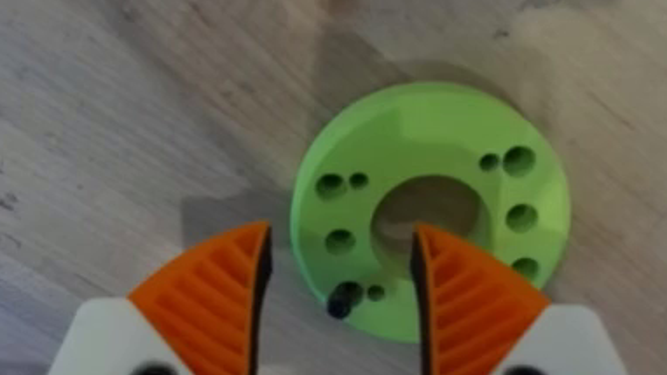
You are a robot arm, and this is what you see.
does the lime-green disc at (437, 211) sit further than 11 inches away from the lens
Format: JSON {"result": false}
Pixel (519, 149) and pixel (79, 358): distance, in inches? Roughly is fine. Format: JSON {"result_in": 5}
Depth of pixel (84, 67) from the viewer, in inches? Roughly is fine. Format: JSON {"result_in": 8}
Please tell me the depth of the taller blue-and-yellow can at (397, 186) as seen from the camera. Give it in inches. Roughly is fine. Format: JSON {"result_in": null}
Is a small dark screw visible? Format: JSON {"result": true}
